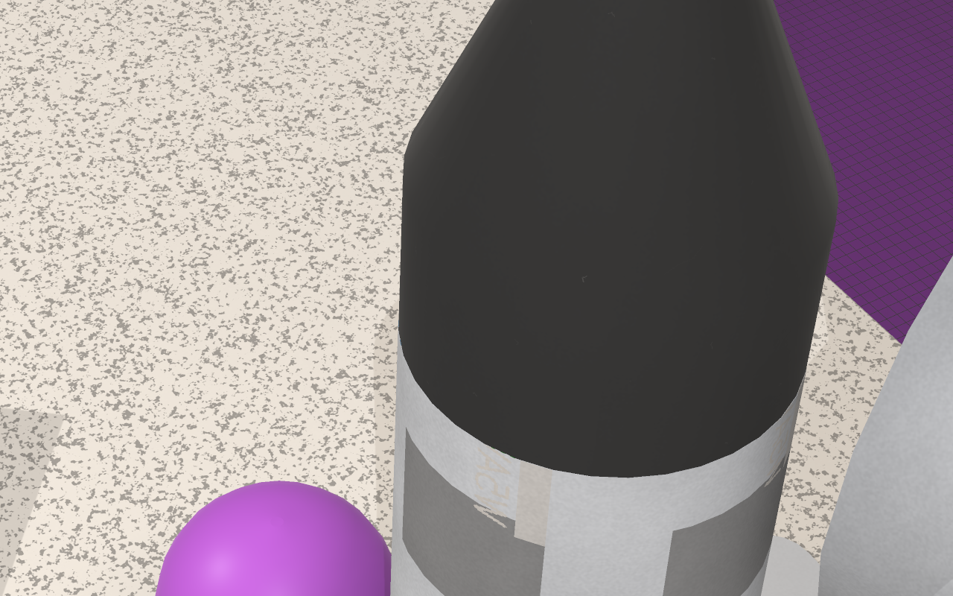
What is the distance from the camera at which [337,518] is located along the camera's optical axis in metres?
0.505

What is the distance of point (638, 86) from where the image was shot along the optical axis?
0.349 meters

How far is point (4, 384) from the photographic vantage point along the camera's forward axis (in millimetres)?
607

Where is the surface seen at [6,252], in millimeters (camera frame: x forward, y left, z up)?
(646, 136, 13)

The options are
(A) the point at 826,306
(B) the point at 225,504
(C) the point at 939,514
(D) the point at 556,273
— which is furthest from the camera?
(A) the point at 826,306

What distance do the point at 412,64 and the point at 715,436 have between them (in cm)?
35.5

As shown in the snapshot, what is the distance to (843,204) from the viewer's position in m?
2.010

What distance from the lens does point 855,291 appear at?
6.313ft

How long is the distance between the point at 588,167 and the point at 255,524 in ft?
0.572

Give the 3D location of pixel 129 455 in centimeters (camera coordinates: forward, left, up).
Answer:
(59.0, 9.1, -4.2)

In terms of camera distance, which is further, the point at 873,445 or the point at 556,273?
the point at 873,445

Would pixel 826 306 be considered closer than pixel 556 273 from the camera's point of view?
No

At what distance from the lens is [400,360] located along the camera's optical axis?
1.348ft

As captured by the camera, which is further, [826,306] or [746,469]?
[826,306]

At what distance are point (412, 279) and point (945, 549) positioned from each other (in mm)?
104

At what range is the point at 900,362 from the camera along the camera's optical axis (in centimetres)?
38.9

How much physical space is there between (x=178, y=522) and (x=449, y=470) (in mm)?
187

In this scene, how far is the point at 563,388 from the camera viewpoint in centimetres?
37.3

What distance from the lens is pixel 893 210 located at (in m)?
2.007

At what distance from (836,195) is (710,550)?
70 millimetres

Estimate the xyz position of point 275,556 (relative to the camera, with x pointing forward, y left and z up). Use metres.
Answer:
(0.493, 0.044, -0.057)

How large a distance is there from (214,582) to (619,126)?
0.187 metres

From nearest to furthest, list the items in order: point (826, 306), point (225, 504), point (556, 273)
point (556, 273) → point (225, 504) → point (826, 306)
